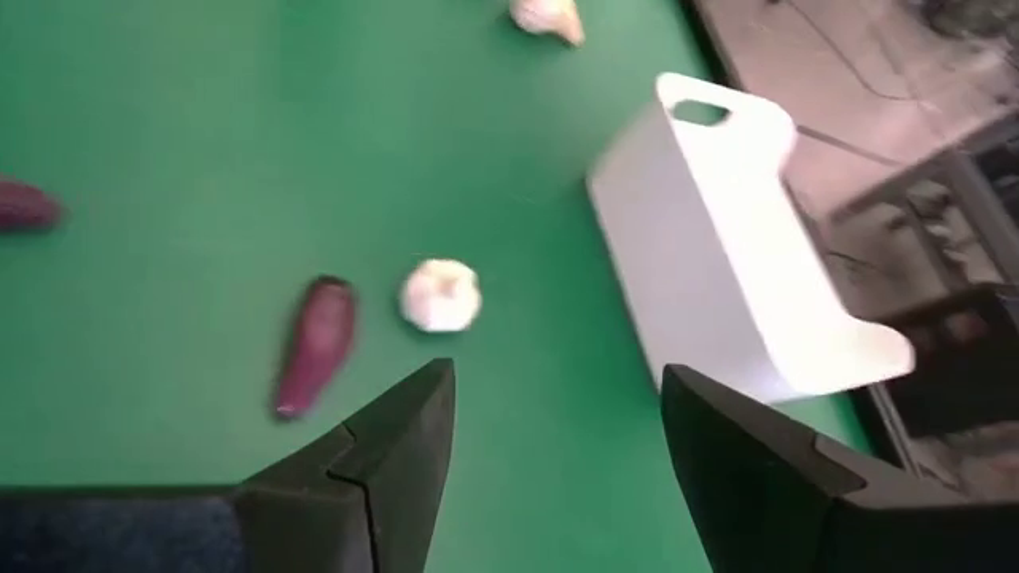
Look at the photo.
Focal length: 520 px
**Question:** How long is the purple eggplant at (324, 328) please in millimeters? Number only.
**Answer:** 54

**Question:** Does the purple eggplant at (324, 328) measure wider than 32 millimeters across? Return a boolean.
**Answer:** False

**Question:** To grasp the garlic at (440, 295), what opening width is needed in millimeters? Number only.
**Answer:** 36

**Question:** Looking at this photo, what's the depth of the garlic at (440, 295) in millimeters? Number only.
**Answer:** 228

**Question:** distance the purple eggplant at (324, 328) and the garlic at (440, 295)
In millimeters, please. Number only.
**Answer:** 51

